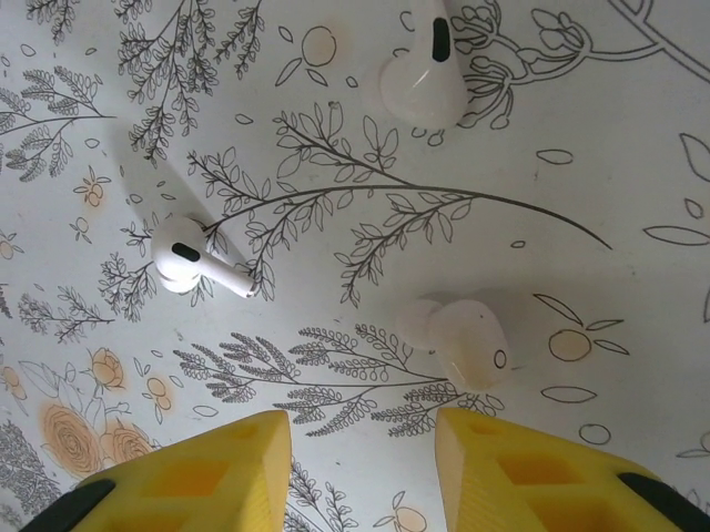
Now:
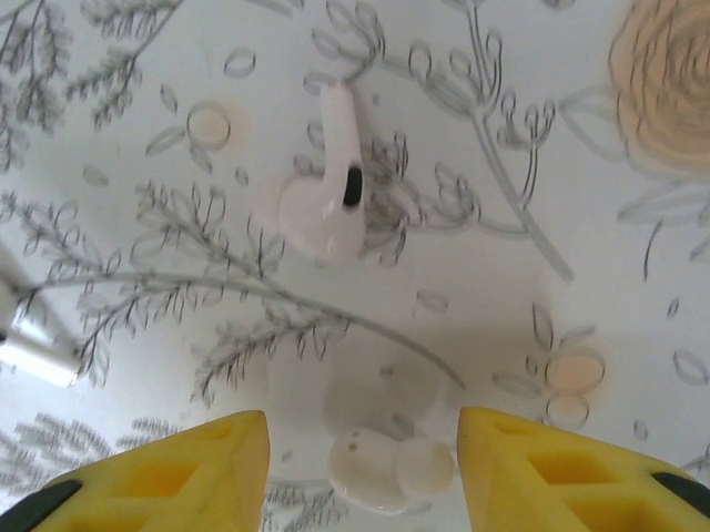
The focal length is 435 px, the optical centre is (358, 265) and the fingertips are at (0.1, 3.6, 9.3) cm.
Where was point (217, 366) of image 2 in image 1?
[358, 265]
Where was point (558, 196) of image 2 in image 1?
out of view
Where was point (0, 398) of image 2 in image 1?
[207, 321]
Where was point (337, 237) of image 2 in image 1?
[437, 97]
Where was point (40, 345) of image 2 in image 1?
[226, 271]
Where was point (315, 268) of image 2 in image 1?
[429, 151]
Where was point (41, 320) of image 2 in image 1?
[224, 250]
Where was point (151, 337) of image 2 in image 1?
[302, 248]
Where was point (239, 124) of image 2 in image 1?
[341, 35]
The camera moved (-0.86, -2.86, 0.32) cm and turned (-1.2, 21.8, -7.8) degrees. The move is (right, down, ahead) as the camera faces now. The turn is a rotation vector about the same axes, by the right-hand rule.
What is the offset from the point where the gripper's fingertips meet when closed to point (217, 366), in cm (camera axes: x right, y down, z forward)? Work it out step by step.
In image 1: (358, 265)
Lens distortion: small
With the camera's turn undone = (358, 265) rotated by (1.2, -21.8, 7.8) degrees = (185, 243)
Parallax in y = 243 - 366 = -123 px
Pixels from centre = 243 - 265 = -22 px
Depth = (focal length * move down - pixels from centre * move ahead) / parallax = (435 * (-2.86) - (-22) * 0.32) / (-123) = (-1244.1 - (-7.04)) / (-123) = -1237.06 / (-123) = 10.1 cm
Right of the camera = (x - centre x) * depth / focal length = (217 - 358) * 10.1 / 435 = -3.3 cm
Down from the camera = (y - centre y) * depth / focal length = (366 - 265) * 10.1 / 435 = 2.3 cm
Offset = (right, down, depth) - fingertips = (-3.3, 2.3, 10.1) - (0.1, 3.6, 9.3) = (-3.4, -1.3, 0.8) cm
Between the fingers? maybe
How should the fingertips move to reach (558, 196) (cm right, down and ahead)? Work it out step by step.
In image 1: out of view, so can't triangulate
Depth by eye: about 8.6 cm
Right of the camera = (x - centre x) * depth / focal length = (558 - 358) * 8.6 / 435 = 4.0 cm
Down from the camera = (y - centre y) * depth / focal length = (196 - 265) * 8.6 / 435 = -1.4 cm
Offset = (right, down, depth) - fingertips = (4.0, -1.4, 8.6) - (0.1, 3.6, 9.3) = (3.9, -5.0, -0.7) cm
Between the fingers? no
